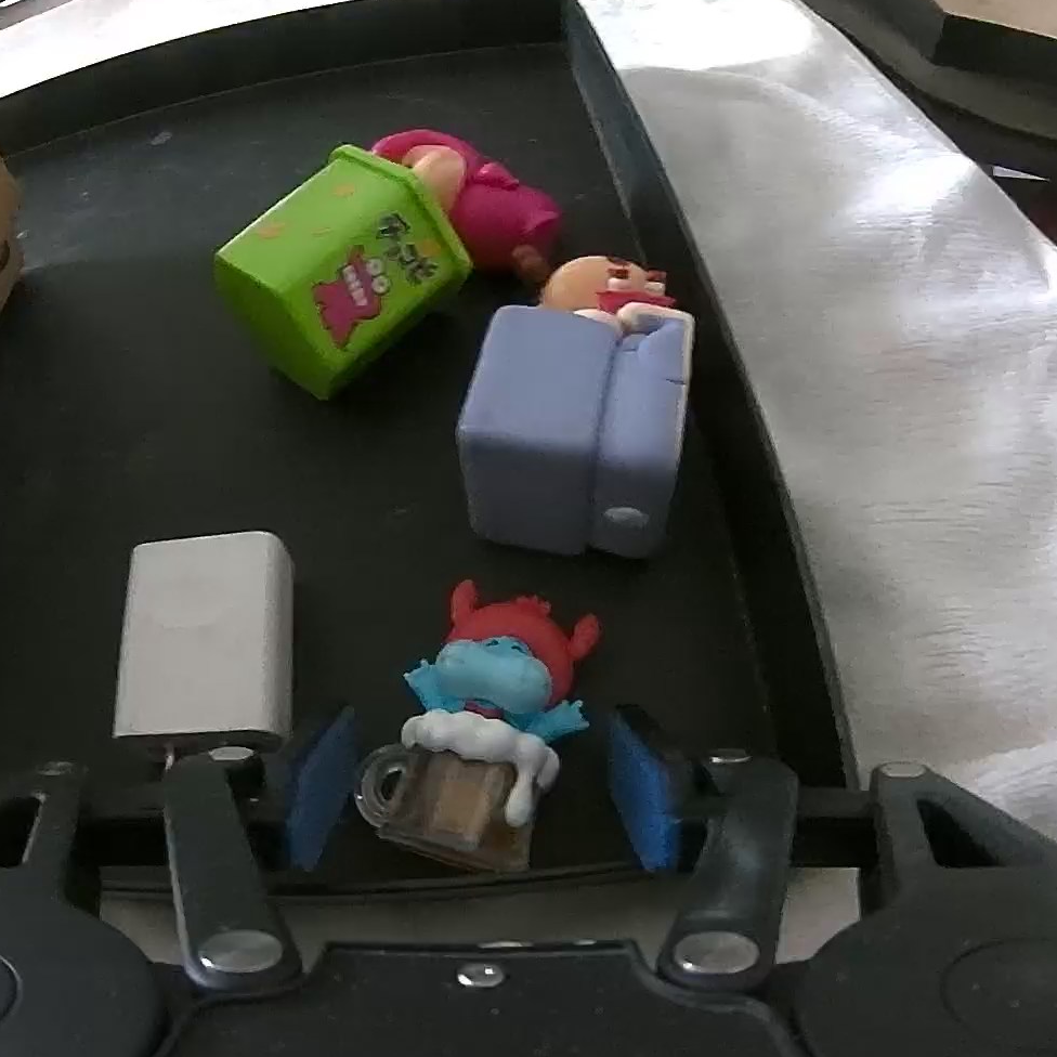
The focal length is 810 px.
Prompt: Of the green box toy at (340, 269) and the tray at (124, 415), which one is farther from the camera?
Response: the tray

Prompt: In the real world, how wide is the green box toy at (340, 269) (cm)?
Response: roughly 5.5 cm

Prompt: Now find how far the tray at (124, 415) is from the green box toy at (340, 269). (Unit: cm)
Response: roughly 8.0 cm

